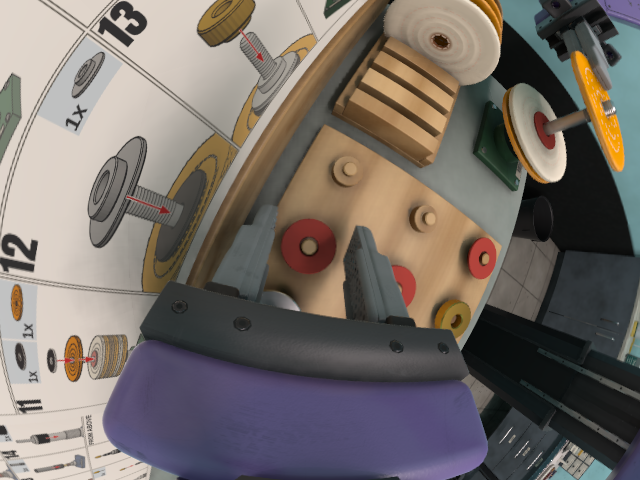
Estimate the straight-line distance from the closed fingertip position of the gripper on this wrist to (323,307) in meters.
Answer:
0.062

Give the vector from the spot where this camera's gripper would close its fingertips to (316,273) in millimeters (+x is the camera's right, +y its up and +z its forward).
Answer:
(2, -28, 26)

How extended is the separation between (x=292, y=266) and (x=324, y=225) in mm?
35

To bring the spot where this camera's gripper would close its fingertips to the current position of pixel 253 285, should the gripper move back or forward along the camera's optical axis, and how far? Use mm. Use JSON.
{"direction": "back", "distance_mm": 68}

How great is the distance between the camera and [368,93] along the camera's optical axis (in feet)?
0.531

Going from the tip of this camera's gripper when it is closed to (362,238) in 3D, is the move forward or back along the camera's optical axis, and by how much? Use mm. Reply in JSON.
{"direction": "back", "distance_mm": 18}

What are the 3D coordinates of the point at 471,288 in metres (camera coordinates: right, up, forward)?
(0.144, -0.046, 0.199)

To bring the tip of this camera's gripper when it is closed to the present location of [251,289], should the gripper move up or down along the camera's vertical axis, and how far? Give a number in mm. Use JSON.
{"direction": "down", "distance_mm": 21}

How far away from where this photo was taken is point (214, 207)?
110 mm

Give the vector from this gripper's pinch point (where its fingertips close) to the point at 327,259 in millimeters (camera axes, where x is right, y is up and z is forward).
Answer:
(10, -17, 13)

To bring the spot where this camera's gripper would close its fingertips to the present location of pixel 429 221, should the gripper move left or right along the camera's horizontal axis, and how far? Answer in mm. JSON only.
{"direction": "right", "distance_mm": 88}

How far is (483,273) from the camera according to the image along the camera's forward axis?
0.185 metres

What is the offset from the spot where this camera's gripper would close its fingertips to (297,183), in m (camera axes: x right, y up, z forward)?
(-0.012, 0.038, 0.021)

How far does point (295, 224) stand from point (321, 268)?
0.114 feet

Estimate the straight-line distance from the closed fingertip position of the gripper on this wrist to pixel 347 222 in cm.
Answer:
3.8

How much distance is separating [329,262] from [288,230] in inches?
1.39

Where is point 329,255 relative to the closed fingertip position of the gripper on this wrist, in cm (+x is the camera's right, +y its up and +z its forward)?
(1.1, -1.4, 1.3)

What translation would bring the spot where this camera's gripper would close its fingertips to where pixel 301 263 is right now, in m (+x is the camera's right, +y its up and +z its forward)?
(-0.008, -0.019, 0.011)

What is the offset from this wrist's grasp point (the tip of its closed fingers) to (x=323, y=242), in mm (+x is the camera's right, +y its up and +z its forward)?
(7, -5, 12)

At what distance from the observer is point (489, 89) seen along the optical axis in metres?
0.205
